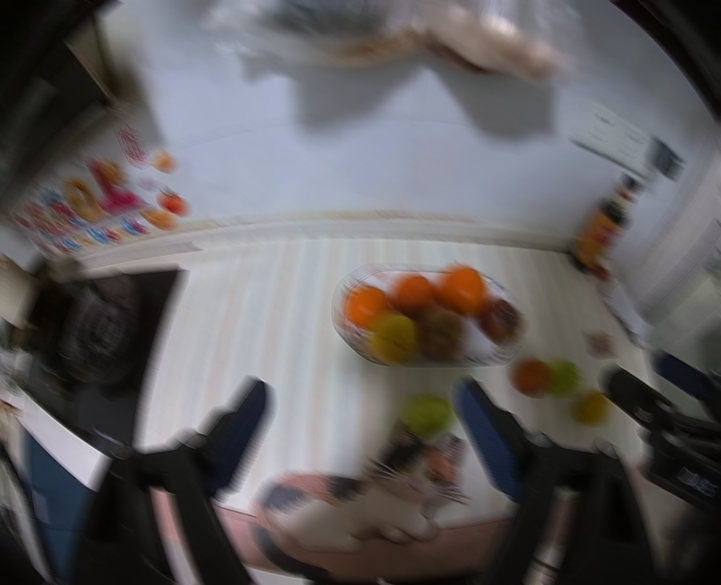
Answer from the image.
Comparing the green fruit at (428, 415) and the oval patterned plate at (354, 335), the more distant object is the oval patterned plate.
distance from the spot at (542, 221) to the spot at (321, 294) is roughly forty-five centimetres
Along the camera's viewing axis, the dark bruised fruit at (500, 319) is thirty-four centimetres out.
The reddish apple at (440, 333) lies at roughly thirty-three centimetres from the camera.
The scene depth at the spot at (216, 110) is twenty-eight centimetres.
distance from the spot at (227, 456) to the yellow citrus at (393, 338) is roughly twenty-six centimetres
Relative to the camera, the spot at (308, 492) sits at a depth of twenty-nine centimetres.
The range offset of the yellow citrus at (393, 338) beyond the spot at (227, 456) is twenty-five centimetres.
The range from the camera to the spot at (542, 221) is forty-five centimetres.
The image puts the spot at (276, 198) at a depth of forty-four centimetres.
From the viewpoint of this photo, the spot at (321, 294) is forty-four centimetres away.
